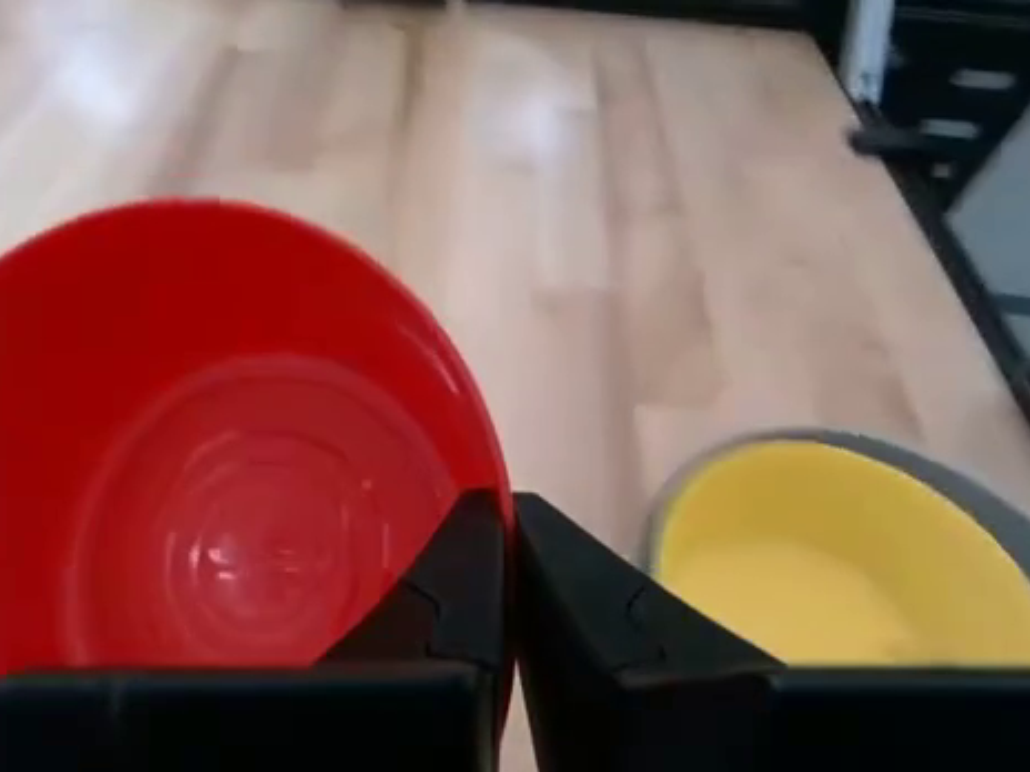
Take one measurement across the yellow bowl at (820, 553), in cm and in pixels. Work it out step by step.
Actual size ~ 12.3 cm
Opposite edges: (653, 553), (1006, 553)
Apparent size = 1006 - 653 = 353 px
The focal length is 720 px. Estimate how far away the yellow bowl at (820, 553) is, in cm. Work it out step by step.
Depth = focal length * actual size / apparent size = 720 * 12.3 / 353 = 25.1 cm
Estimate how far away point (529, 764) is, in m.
0.26
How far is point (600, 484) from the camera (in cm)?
33.3
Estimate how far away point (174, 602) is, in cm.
15.9
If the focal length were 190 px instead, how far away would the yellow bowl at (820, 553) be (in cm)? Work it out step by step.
Depth = focal length * actual size / apparent size = 190 * 12.3 / 353 = 6.6 cm
